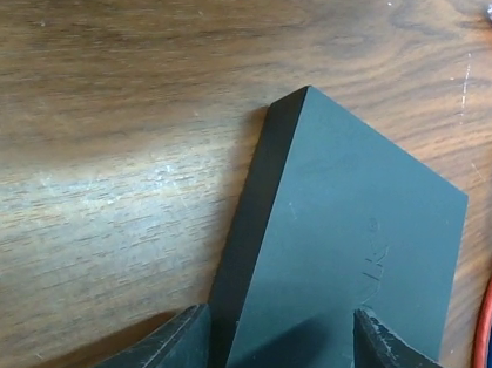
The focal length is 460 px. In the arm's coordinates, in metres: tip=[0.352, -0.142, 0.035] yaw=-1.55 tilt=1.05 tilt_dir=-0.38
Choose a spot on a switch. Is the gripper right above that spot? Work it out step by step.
Switch: at (357, 226)
Going straight down, the gripper lands at: (280, 317)
Offset right in the picture ≈ 0.033 m
Offset up in the picture ≈ 0.032 m
Picture right, in the arm's axes = (cos(yaw), sin(yaw)) = (cos(-1.55), sin(-1.55)) = (0.021, -1.000)
Picture up, in the arm's axes = (-sin(yaw), cos(yaw)) = (1.000, 0.021)
Move = offset right × picture right + offset up × picture up = 0.033 × (0.021, -1.000) + 0.032 × (1.000, 0.021) = (0.033, -0.032) m
Target = tip + move = (0.352, -0.142) + (0.033, -0.032) = (0.385, -0.174) m
Length of the move = √(0.033² + (-0.032)²) = 0.046 m
Lined up (within 0.02 m)? 0.046 ≥ 0.02, so no
